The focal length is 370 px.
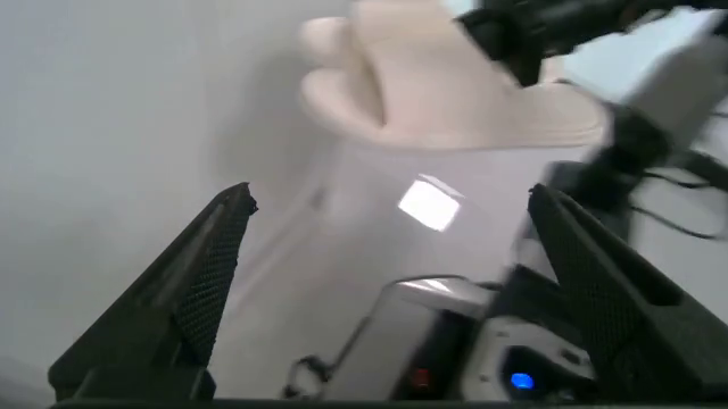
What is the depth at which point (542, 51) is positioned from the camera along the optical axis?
298mm

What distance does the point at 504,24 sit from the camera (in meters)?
0.303

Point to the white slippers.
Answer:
(443, 84)

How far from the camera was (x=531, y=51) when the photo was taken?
300mm
